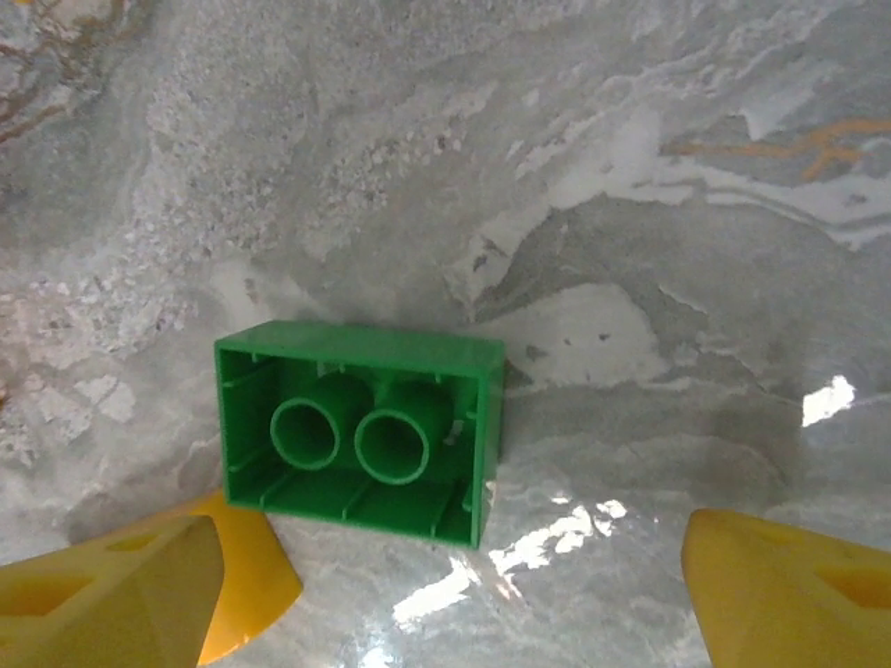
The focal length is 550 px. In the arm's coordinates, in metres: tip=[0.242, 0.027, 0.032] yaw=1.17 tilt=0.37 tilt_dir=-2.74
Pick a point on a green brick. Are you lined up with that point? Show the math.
Green brick: at (361, 433)
Where the gripper would land: (460, 526)
Offset right in the image: about -0.016 m
Offset up in the image: about 0.018 m
Image right, in the arm's axes = (cos(yaw), sin(yaw)) = (cos(1.17), sin(1.17)) = (0.390, 0.921)
Image up, in the arm's axes = (-sin(yaw), cos(yaw)) = (-0.921, 0.390)
Move = offset right * image right + offset up * image up = -0.016 * (0.390, 0.921) + 0.018 * (-0.921, 0.390) = (-0.023, -0.008) m
Target = tip + move = (0.242, 0.027) + (-0.023, -0.008) = (0.219, 0.019) m
Distance to move = sqrt((-0.023)^2 + (-0.008)^2) = 0.024 m
Lined up (within 0.02 m)? 0.024 >= 0.02, so no
